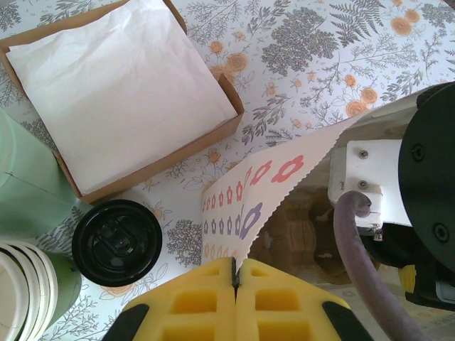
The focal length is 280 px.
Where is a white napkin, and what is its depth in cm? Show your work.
Location: (121, 85)
Edge pixels: (45, 124), (191, 44)
Apparent size = √((191 - 45)² + (124 - 44)²) = 166 px
Actual size ≈ 19.5 cm
Distance = focal length × actual size / apparent size = 280 × 19.5 / 166 = 32.9 cm
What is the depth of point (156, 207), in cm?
34.1
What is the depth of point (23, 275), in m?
0.174
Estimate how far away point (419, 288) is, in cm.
17.8
